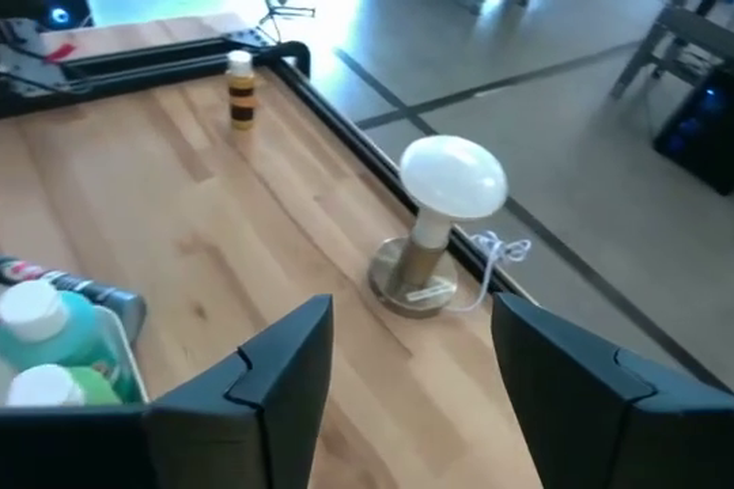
From the hand camera's perspective, the teal bottle near (49, 328) is offset from the gripper centerline by seven centimetres down.
Along the tool axis, the teal bottle near (49, 328) sits beyond the tool tip by eleven centimetres.
The lateral shift required before the jaws line up with the teal bottle near (49, 328) is nineteen centimetres to the left.
